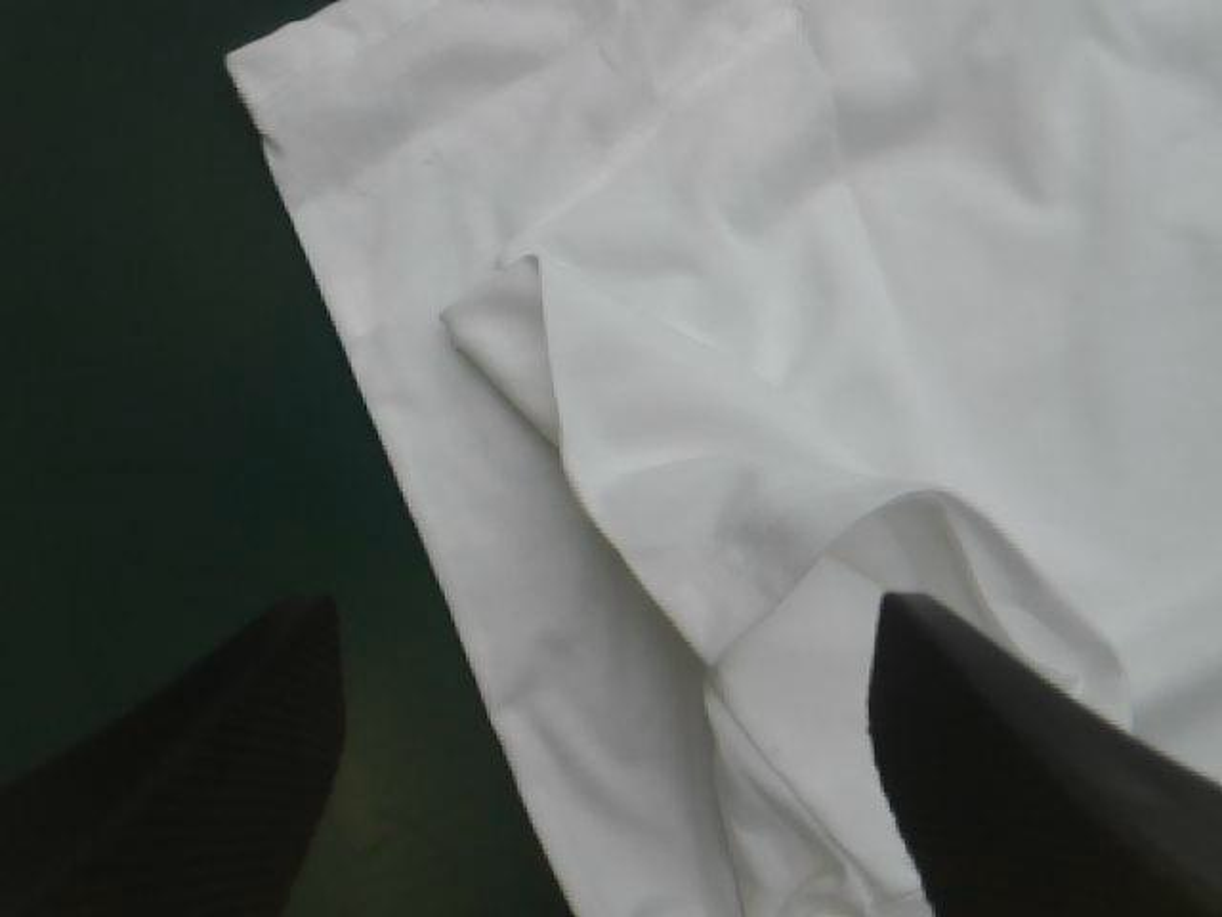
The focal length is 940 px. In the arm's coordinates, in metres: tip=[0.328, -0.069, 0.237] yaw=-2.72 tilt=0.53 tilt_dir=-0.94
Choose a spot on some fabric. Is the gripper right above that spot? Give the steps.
Fabric: pixel (842, 287)
Spot straight below the gripper: (669, 606)
Gap right in the image: about 0.052 m
Gap up in the image: about 0.089 m
Image right, in the arm's axes = (cos(yaw), sin(yaw)) = (cos(-2.72), sin(-2.72)) = (-0.912, -0.409)
Image up, in the arm's axes = (-sin(yaw), cos(yaw)) = (0.409, -0.912)
Move = gap right * image right + gap up * image up = 0.052 * (-0.912, -0.409) + 0.089 * (0.409, -0.912) = (-0.011, -0.102) m
Target = tip + move = (0.328, -0.069) + (-0.011, -0.102) = (0.317, -0.171) m
Distance to move = sqrt((-0.011)^2 + (-0.102)^2) = 0.103 m
Lined up (within 0.02 m)? 0.103 >= 0.02, so no
